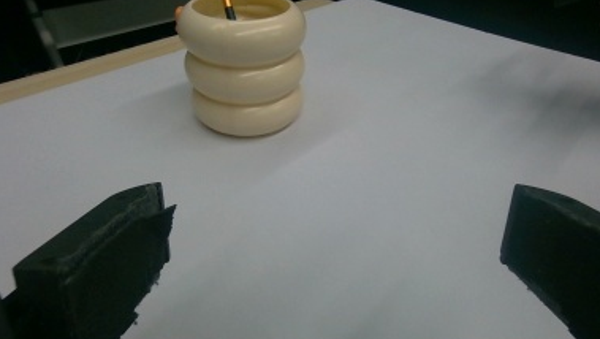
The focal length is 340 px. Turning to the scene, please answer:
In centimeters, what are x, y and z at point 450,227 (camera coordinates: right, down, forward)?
(10.7, 4.1, 24.3)

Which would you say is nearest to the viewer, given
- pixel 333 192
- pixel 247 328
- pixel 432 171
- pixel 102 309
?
pixel 102 309

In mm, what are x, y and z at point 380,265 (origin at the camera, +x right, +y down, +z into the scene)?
(52, 61, 218)

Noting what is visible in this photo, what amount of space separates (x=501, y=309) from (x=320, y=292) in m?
0.107

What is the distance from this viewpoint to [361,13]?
575 millimetres

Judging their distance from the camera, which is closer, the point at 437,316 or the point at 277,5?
the point at 437,316

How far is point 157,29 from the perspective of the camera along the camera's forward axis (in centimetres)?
211.6

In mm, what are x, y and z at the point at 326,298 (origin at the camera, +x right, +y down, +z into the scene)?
(16, 76, 200)

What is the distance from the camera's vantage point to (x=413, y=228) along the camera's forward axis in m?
0.241

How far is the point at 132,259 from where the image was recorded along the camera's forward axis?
70 millimetres

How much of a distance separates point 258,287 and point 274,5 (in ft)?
0.786

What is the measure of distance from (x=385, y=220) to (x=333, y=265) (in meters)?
0.055

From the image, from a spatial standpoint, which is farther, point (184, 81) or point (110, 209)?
point (184, 81)

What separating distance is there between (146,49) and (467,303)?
0.500 metres

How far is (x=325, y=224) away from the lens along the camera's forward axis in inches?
9.50

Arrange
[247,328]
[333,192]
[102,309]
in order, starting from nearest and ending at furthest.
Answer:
[102,309] → [247,328] → [333,192]

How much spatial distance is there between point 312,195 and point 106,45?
2.174 metres

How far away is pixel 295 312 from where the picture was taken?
0.634 feet

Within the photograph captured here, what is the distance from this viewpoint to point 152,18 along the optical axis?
1696 mm

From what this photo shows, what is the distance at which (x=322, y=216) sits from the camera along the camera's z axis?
9.72 inches

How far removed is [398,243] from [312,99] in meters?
0.192

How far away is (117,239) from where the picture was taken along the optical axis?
66 millimetres

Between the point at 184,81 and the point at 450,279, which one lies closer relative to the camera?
the point at 450,279
